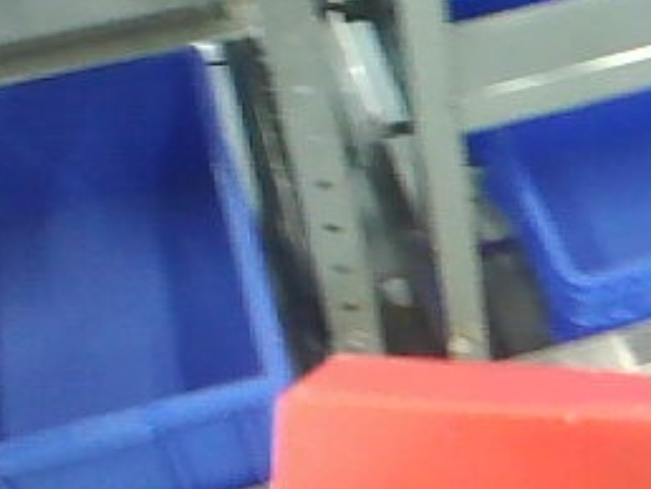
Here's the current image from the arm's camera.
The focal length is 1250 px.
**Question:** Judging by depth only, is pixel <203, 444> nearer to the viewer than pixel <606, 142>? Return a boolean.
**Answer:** true

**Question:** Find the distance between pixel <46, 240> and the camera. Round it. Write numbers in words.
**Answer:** one hundred thirty-three centimetres

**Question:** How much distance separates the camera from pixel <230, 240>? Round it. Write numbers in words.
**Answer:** one hundred thirty centimetres

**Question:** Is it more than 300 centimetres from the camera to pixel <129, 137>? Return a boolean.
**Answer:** false

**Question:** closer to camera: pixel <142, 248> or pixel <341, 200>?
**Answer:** pixel <341, 200>

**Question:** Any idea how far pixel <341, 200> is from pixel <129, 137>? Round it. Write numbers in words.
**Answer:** thirty-five centimetres

